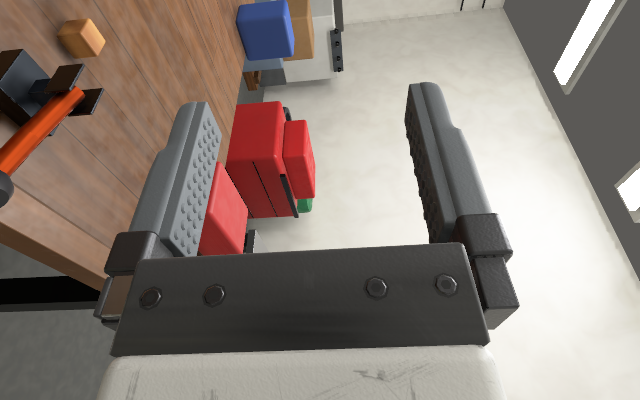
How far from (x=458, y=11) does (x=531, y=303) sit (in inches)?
196.19

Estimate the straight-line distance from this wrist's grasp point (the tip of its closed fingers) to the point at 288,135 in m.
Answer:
2.626

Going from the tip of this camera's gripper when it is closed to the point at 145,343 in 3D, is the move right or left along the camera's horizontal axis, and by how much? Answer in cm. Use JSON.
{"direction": "left", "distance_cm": 2.8}

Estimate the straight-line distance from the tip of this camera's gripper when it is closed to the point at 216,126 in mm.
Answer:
35

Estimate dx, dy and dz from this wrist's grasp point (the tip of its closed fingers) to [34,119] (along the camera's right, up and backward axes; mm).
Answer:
(-383, 77, -349)

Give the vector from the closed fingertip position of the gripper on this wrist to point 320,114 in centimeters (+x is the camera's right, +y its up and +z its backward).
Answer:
(1.1, 120.9, -497.0)

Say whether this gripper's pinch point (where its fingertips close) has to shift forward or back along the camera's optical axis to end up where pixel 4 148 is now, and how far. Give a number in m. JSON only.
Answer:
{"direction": "forward", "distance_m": 0.324}

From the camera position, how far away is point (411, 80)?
5.257 m

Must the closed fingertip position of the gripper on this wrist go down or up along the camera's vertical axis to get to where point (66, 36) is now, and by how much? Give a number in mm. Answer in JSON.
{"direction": "up", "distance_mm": 250}

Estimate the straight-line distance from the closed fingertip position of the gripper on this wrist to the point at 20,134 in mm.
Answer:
518

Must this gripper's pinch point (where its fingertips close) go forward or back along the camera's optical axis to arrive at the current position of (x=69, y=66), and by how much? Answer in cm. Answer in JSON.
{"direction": "forward", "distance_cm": 38.6}

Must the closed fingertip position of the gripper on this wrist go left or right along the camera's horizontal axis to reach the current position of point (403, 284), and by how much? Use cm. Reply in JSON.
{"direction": "right", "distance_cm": 2.0}

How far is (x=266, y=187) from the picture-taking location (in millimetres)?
2748

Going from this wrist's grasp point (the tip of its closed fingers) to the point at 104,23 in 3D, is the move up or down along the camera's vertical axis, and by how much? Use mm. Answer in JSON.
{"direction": "up", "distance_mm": 337}

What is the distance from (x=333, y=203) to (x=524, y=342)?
2376 millimetres

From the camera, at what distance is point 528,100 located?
478.5 cm

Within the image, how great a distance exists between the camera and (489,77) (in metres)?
5.103

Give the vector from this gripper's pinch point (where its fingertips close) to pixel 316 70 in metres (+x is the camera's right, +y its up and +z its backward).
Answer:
(-0.046, 1.818, -4.889)

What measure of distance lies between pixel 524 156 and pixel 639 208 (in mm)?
1276

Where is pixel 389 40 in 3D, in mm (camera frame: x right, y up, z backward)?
(1153, 2647, -5825)
